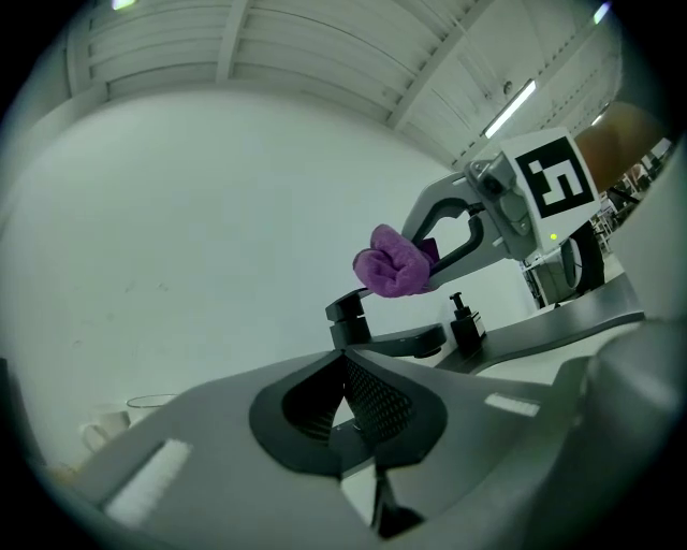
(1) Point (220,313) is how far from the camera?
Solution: Along the camera's viewing axis, point (220,313) is 20.0 cm out.
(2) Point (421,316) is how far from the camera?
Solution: Along the camera's viewing axis, point (421,316) is 36.7 cm out.
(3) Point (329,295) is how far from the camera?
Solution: Along the camera's viewing axis, point (329,295) is 29.0 cm out.
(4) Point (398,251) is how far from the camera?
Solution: Along the camera's viewing axis, point (398,251) is 13.2 cm out.
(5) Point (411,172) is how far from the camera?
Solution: Along the camera's viewing axis, point (411,172) is 86.6 cm out.
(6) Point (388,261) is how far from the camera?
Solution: Along the camera's viewing axis, point (388,261) is 13.5 cm out.
